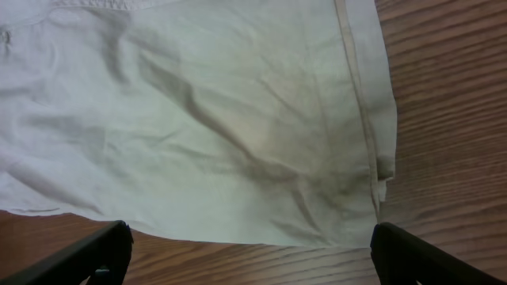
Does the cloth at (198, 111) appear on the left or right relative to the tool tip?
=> left
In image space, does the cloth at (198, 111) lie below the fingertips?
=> no
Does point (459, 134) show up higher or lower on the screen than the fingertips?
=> higher
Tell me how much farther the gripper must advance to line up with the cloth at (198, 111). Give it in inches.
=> 7.0
